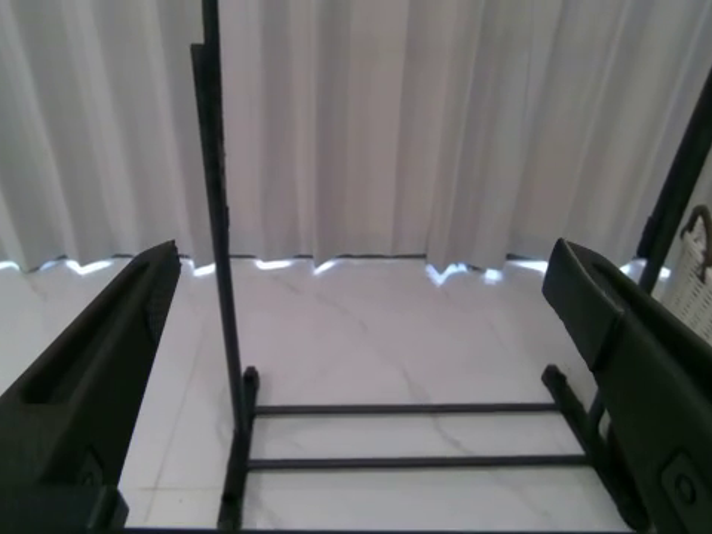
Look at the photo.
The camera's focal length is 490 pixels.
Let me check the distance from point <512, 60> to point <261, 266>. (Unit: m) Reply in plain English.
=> The 3D distance between point <512, 60> and point <261, 266> comes to 0.95 m.
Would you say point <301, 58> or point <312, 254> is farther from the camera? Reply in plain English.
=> Of the two, point <301, 58> and point <312, 254>, the farther is point <312, 254>.
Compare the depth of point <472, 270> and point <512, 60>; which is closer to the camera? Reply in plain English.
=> Of point <472, 270> and point <512, 60>, the one in front from the camera's view is point <512, 60>.
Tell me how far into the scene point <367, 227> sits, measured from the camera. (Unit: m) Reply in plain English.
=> Point <367, 227> lies at roughly 1.60 m from the camera.
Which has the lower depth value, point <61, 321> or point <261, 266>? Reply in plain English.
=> Between point <61, 321> and point <261, 266>, the one that comes first in depth is point <61, 321>.
